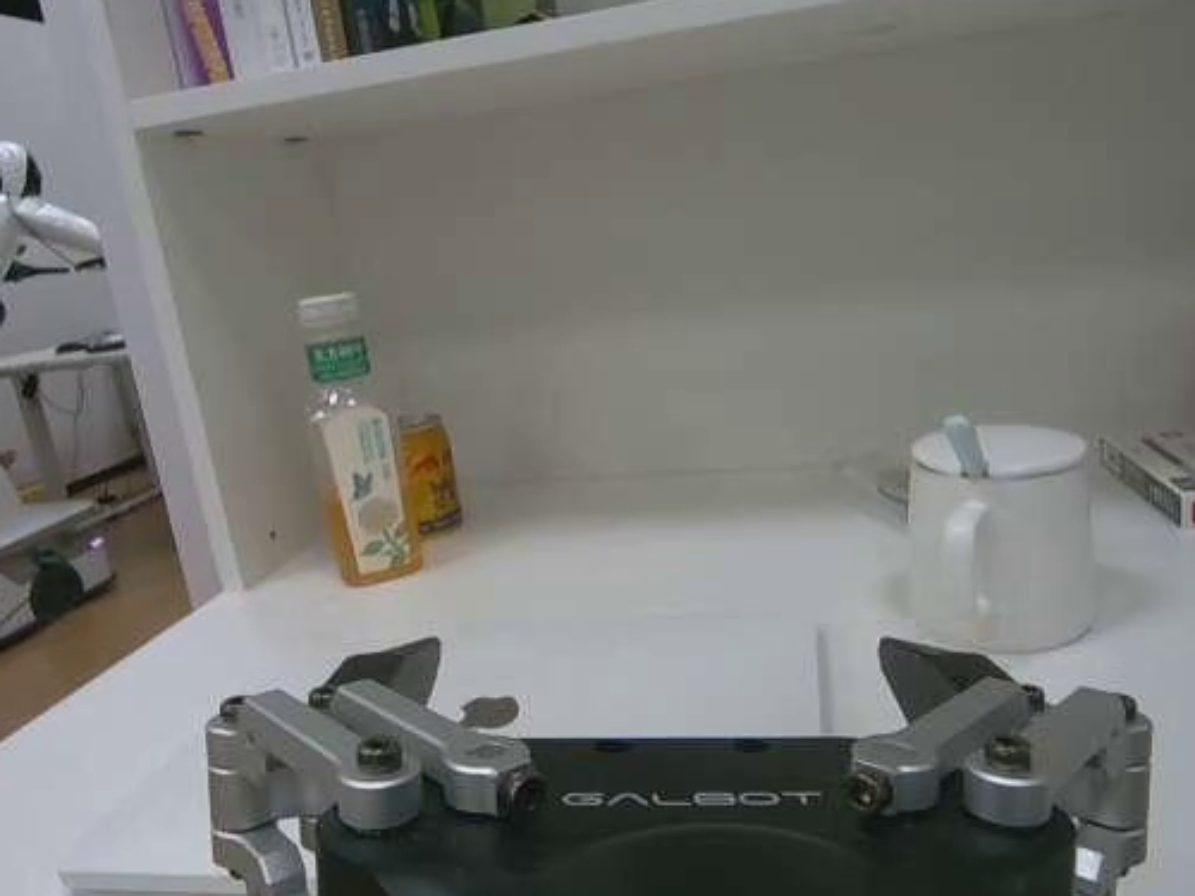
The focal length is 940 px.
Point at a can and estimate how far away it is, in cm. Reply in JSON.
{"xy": [431, 474], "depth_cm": 73.7}
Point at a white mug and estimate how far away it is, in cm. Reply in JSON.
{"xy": [1000, 534], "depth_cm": 44.8}
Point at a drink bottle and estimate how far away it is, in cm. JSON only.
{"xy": [362, 469], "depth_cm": 64.6}
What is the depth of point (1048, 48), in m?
0.685
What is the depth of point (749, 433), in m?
0.811
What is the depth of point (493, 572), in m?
0.665
